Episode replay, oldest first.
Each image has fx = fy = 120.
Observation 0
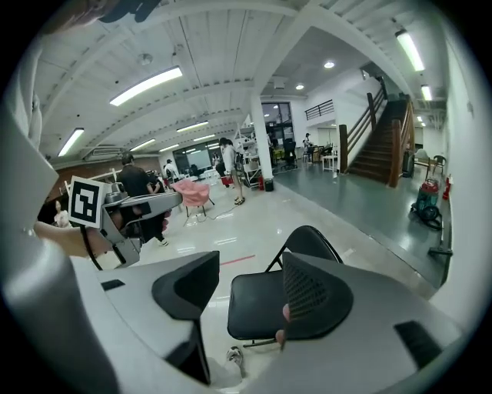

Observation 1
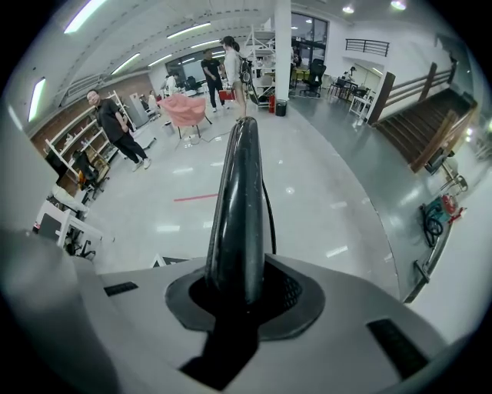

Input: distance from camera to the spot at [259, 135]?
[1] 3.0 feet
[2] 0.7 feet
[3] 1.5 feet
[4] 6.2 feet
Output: 4
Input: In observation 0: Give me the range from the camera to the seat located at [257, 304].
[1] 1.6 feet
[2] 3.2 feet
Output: 1
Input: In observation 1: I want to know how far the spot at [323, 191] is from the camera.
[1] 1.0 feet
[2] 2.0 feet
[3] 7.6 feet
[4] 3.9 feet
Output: 4
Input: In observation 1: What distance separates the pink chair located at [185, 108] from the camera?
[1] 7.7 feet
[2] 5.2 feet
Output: 2
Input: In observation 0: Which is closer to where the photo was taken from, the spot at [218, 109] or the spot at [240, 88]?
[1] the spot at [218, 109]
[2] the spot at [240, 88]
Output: 2
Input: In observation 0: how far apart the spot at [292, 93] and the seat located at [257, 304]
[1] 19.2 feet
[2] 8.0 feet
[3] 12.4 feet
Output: 1
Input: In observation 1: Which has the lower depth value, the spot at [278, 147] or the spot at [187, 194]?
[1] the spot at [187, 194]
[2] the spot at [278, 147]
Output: 1
